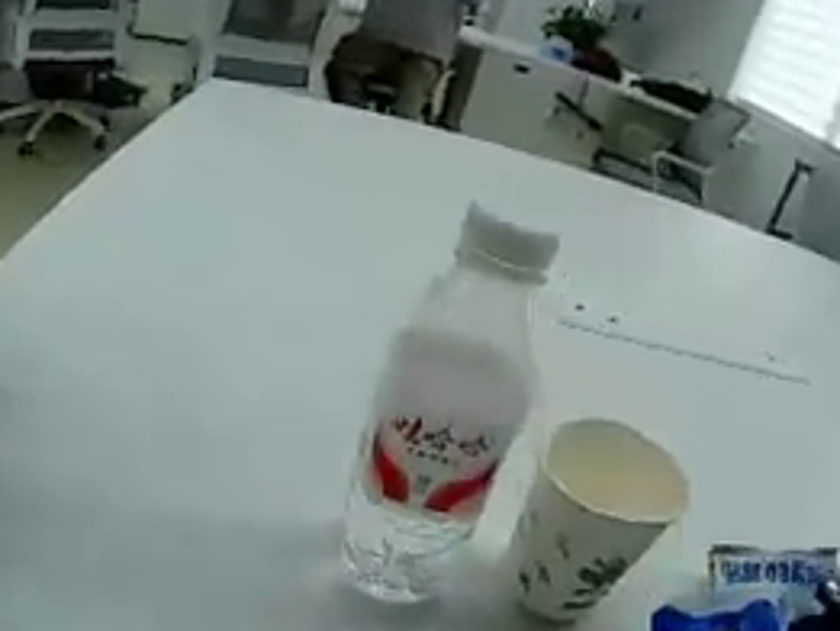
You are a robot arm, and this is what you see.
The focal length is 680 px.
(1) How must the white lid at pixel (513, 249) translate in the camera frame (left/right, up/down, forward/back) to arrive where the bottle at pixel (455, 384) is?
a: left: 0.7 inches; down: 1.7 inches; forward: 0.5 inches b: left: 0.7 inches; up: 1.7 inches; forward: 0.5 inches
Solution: a
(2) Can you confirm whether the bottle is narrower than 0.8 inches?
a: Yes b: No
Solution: b
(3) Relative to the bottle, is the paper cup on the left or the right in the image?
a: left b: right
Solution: b
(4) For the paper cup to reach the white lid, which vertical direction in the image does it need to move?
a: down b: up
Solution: b
